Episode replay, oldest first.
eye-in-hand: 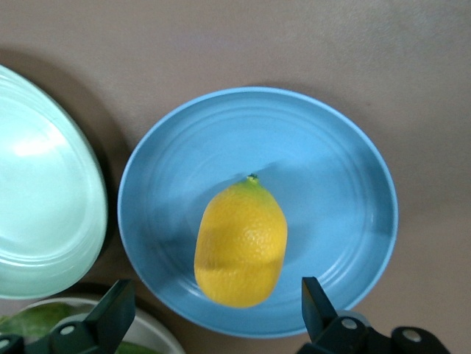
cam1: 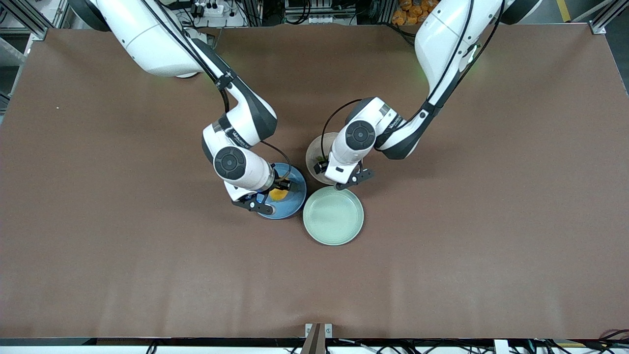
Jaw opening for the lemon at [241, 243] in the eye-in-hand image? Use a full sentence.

Measured across, the lemon at [241, 243] in the eye-in-hand image comes to 56 mm.

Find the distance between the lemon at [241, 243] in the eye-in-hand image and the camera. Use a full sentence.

From where the picture was taken, the lemon at [241, 243] in the eye-in-hand image is about 164 mm away.

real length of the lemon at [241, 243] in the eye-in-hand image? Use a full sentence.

Judging from the image, the lemon at [241, 243] in the eye-in-hand image is about 85 mm long.

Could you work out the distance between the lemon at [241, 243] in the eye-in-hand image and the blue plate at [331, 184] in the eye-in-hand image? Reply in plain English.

Straight-line distance, the lemon at [241, 243] in the eye-in-hand image to the blue plate at [331, 184] in the eye-in-hand image: 79 mm.

